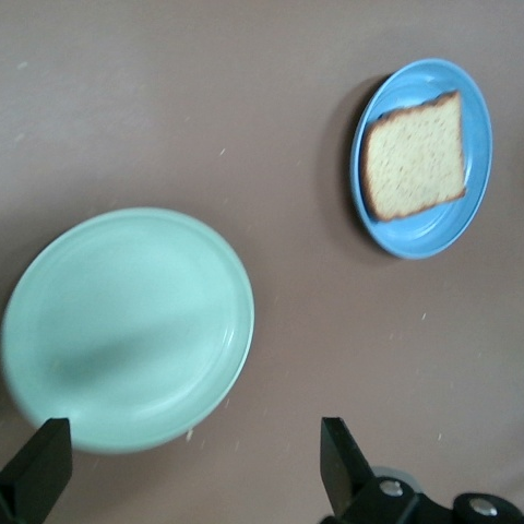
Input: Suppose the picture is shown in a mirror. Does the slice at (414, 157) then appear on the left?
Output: Yes
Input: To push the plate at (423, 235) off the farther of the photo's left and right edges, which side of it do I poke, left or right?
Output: Right
